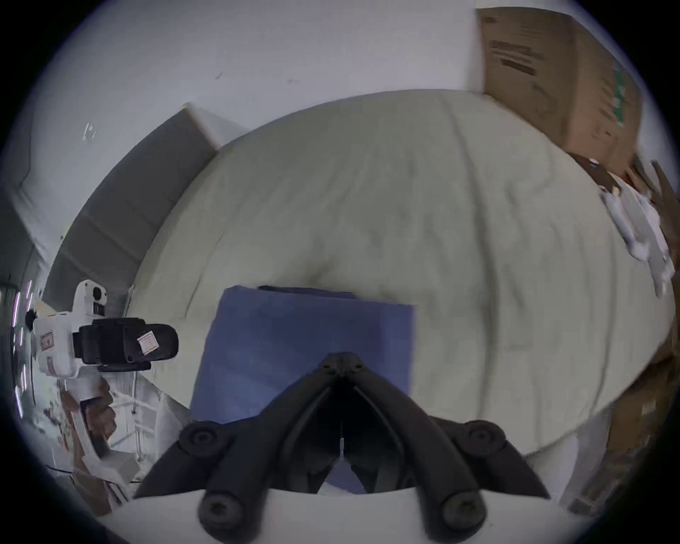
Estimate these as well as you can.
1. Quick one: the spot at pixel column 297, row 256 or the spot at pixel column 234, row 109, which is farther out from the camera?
the spot at pixel column 234, row 109
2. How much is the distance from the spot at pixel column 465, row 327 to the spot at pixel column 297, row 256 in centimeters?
23.4 centimeters
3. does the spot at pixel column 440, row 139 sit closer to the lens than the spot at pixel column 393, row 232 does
no
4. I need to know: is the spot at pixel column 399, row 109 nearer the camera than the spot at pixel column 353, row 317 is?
no
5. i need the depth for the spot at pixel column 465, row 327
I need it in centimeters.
17.9 centimeters
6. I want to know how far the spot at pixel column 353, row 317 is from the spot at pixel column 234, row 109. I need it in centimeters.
120.8 centimeters
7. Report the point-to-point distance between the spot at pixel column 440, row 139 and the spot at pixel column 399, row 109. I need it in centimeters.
26.7 centimeters
